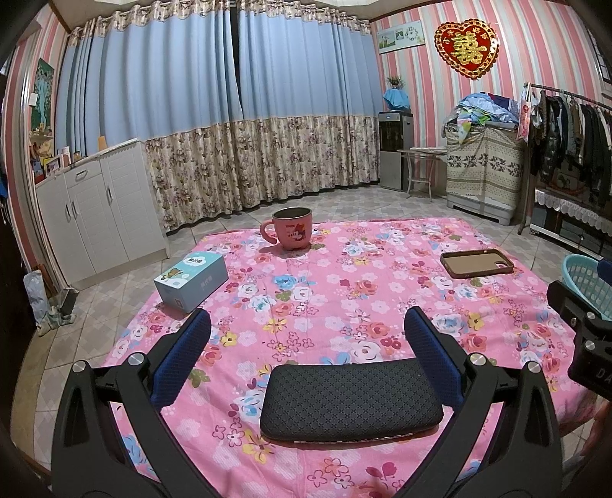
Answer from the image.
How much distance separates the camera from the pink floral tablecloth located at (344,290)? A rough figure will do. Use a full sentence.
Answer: The camera is separated from the pink floral tablecloth located at (344,290) by 34 centimetres.
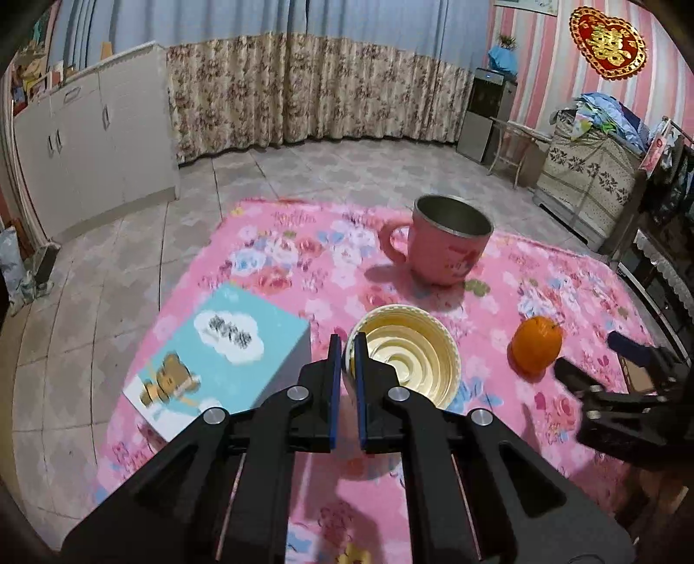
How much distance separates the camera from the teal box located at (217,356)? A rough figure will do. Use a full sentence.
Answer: The camera is separated from the teal box located at (217,356) by 13 centimetres.
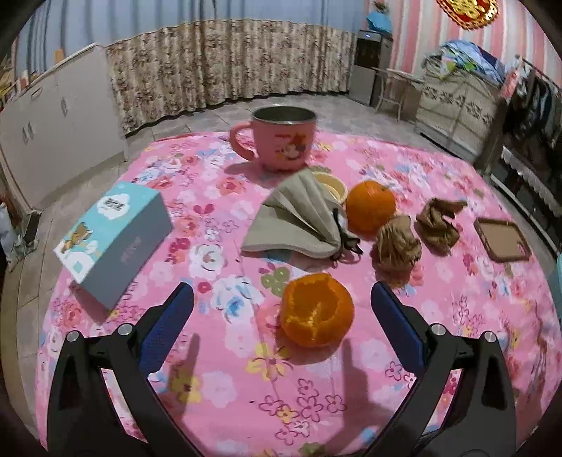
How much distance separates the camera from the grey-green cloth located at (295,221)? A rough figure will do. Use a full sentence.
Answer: The camera is separated from the grey-green cloth located at (295,221) by 19 centimetres.
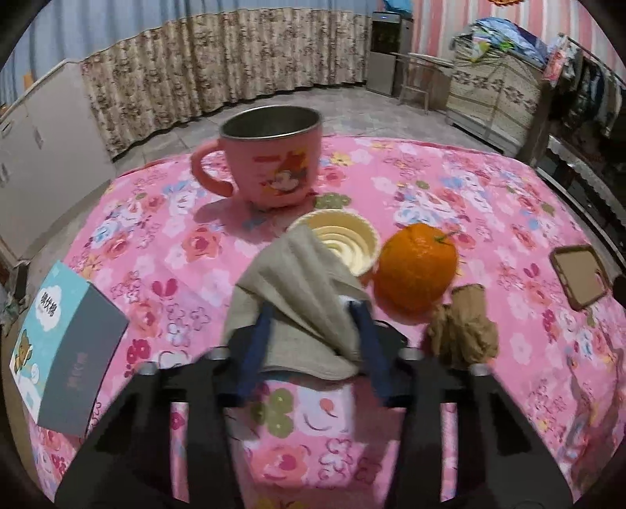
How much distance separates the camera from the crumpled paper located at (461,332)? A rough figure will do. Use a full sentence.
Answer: The camera is separated from the crumpled paper located at (461,332) by 9 centimetres.
